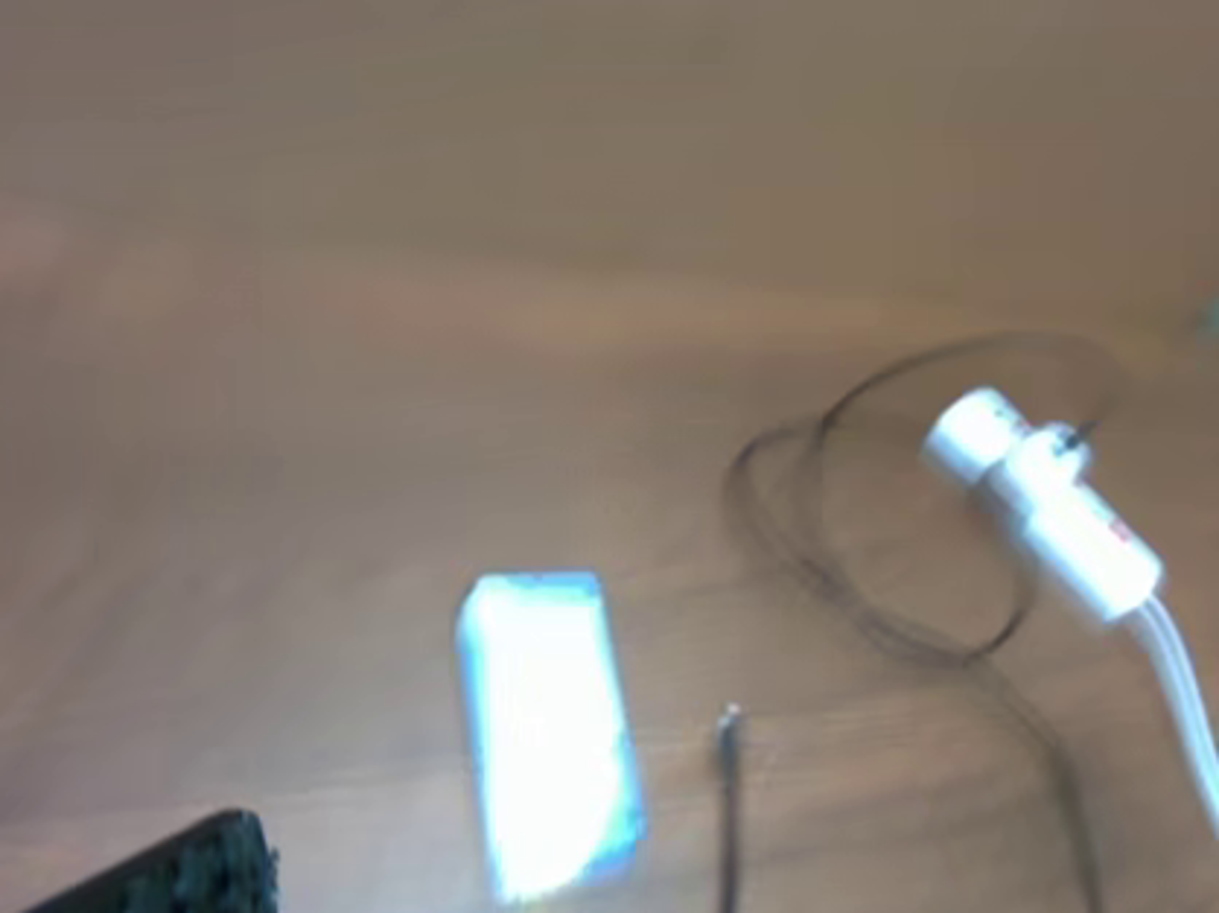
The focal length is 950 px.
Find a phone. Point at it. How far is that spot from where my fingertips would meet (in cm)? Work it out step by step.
Where the fingertips would meet: at (722, 862), depth ≈ 9.5 cm
Phone: at (549, 730), depth ≈ 50.8 cm
Ahead = object depth − fingertip depth = 50.8 − 9.5 = 41.3 cm
Right of the fingertips ≈ -9.7 cm
Down from the fingertips ≈ 7.5 cm
Straight-line distance = √(ahead² + right² + down²) = √(41.3² + (-9.7)² + 7.5²) = 43.1 cm
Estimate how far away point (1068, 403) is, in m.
0.865
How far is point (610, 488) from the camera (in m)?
0.615
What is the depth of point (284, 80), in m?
0.537
